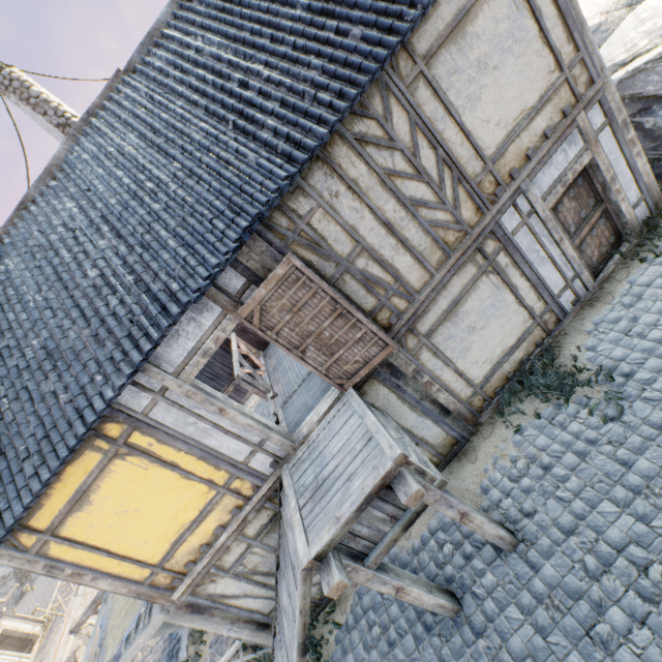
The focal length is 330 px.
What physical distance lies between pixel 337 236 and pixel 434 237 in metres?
1.62

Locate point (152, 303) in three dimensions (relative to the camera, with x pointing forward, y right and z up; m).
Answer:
(4.13, -2.23, 0.34)

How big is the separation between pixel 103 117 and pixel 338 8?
4254mm

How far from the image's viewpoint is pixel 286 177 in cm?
384

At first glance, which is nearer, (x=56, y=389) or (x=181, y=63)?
(x=56, y=389)

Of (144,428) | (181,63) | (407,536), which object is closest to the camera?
(144,428)

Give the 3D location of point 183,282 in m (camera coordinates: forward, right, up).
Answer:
(4.03, -1.79, 0.59)

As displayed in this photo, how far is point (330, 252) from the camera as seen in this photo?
4.87m

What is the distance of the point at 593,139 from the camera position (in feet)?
18.3

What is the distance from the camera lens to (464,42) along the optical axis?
15.1 ft

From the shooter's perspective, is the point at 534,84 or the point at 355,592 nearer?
the point at 534,84

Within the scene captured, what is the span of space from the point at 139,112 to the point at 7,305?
376cm

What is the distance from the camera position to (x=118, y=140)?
5.34m

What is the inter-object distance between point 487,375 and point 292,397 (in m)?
4.02

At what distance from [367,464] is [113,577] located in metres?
4.76

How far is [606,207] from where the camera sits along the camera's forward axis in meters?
6.27

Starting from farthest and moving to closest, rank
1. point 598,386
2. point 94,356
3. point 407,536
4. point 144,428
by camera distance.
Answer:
point 407,536, point 598,386, point 144,428, point 94,356

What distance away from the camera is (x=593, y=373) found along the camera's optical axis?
5.78 meters

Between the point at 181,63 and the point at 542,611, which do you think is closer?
the point at 542,611

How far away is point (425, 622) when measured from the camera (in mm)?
5469

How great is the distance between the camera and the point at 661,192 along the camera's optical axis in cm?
660

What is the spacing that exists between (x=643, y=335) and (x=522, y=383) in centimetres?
202

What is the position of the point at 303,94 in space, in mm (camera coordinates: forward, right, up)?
(4117, -341, 2940)
